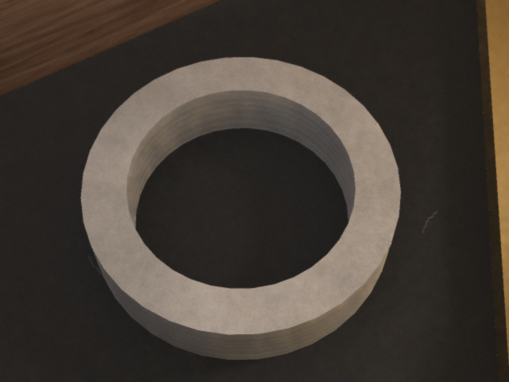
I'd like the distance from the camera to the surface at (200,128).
307 mm
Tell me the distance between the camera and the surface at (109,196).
271 mm
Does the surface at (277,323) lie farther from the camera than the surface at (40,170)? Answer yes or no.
No
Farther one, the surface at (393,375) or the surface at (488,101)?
The surface at (488,101)
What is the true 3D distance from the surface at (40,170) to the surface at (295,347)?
115 mm
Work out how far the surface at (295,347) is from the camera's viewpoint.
267 mm
